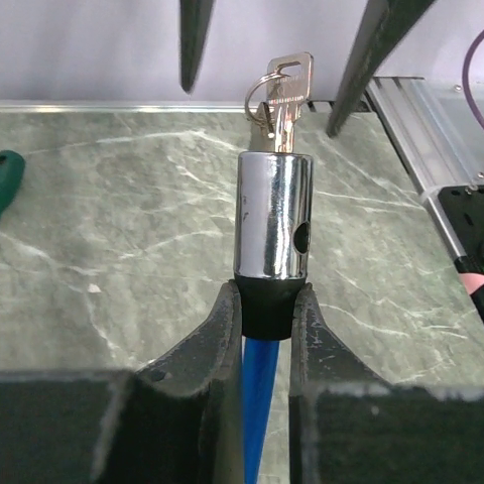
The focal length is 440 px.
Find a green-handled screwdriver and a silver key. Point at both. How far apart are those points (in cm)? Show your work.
Green-handled screwdriver: pixel (0, 180), depth: about 33.3 cm
Silver key: pixel (287, 90), depth: about 14.1 cm
Gap across the image: about 22.5 cm
Depth gap = 33.3 - 14.1 = 19.2 cm
Straight-line distance = sqrt(gap across the image^2 + depth gap^2) = sqrt(22.5^2 + 19.2^2) = 29.6 cm
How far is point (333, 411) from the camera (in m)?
0.033
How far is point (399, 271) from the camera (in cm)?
40.0
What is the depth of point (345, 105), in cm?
19.6
